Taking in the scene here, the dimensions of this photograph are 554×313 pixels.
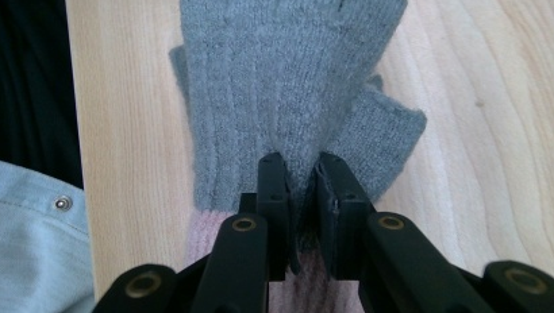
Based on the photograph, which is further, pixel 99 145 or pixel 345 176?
pixel 99 145

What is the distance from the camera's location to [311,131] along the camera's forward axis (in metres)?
0.088

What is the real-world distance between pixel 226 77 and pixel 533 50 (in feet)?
0.552

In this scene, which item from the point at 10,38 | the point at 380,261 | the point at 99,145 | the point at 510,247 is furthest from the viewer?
the point at 10,38

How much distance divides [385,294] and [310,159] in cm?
4.2

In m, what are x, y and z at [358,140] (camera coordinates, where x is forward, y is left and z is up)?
(0.093, -0.026, 0.005)

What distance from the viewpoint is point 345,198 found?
73 millimetres

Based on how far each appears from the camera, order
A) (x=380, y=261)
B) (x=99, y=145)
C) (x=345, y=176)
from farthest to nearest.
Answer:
(x=99, y=145), (x=345, y=176), (x=380, y=261)

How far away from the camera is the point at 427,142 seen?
0.529 ft

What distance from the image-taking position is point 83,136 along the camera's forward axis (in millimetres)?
181

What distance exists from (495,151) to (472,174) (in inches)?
0.68

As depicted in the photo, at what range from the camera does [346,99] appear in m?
0.092

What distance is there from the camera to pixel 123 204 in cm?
17.6

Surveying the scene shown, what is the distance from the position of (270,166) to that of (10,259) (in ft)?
0.672

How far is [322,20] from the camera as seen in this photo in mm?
86

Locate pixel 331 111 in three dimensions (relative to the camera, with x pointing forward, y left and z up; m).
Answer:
(0.090, -0.017, 0.014)

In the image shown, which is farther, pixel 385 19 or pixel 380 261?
pixel 385 19

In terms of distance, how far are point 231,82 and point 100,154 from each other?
12.7 cm

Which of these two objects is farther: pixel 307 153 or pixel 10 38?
pixel 10 38

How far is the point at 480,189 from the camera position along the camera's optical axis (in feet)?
0.517

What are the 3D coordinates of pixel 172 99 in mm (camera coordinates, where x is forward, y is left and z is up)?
(176, 63, 35)

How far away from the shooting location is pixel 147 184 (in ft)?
0.576
